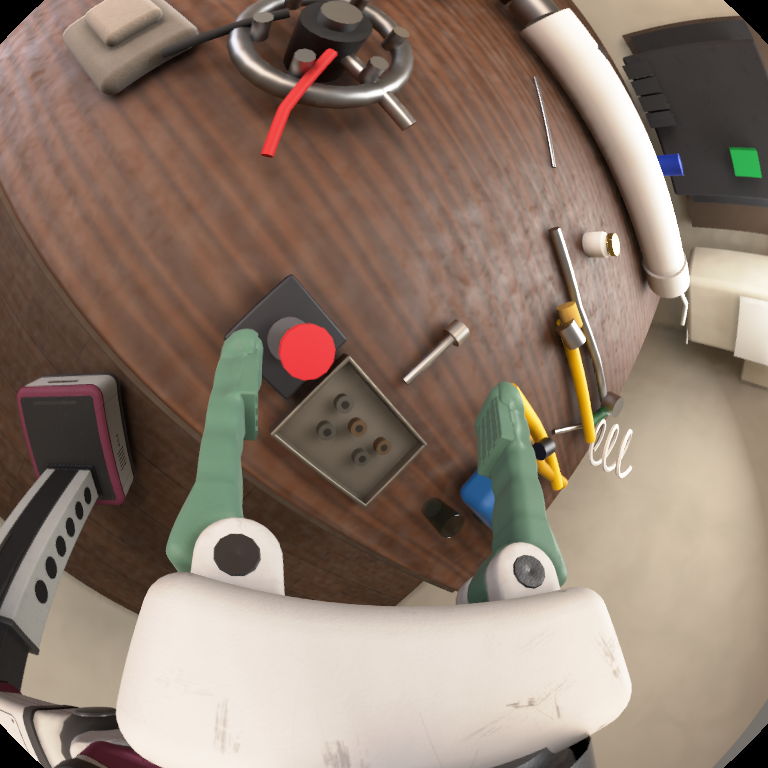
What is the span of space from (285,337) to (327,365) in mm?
44

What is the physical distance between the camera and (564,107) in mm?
508

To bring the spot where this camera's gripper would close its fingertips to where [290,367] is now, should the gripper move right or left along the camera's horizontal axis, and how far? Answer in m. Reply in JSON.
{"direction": "left", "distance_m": 0.075}

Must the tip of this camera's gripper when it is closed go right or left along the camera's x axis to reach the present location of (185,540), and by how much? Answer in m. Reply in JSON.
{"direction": "left", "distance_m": 0.037}

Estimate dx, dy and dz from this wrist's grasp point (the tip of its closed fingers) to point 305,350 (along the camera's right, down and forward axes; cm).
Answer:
(-6.3, -2.7, 11.5)

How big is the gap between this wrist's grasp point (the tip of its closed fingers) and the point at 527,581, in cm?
9.9

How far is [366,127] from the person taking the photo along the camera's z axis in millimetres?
346

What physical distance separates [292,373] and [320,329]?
0.044m

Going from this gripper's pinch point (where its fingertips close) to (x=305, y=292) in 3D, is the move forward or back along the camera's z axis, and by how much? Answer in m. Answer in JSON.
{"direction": "forward", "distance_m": 0.209}

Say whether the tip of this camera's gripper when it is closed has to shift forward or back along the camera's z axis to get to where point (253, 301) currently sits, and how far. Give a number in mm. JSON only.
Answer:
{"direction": "forward", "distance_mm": 218}

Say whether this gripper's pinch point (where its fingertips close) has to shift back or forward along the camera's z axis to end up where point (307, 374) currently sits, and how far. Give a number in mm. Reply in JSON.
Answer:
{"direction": "forward", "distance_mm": 121}

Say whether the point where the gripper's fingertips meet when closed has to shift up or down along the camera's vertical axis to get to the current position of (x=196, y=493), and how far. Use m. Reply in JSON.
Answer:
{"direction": "down", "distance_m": 0.025}

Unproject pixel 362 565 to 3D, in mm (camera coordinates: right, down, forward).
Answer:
(-124, 1046, 1568)

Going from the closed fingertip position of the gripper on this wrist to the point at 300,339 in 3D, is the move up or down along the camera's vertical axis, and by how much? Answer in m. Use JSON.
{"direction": "up", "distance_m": 0.036}

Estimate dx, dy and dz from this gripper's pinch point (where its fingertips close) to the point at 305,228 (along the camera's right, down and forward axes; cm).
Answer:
(-9.9, -20.1, 22.1)

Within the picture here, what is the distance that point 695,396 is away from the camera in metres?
1.402

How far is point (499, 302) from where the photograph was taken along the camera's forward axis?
0.534m

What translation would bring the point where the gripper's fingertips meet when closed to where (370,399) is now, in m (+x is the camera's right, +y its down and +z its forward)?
(-0.017, 0.024, 0.320)

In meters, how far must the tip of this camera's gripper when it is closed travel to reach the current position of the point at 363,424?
0.316
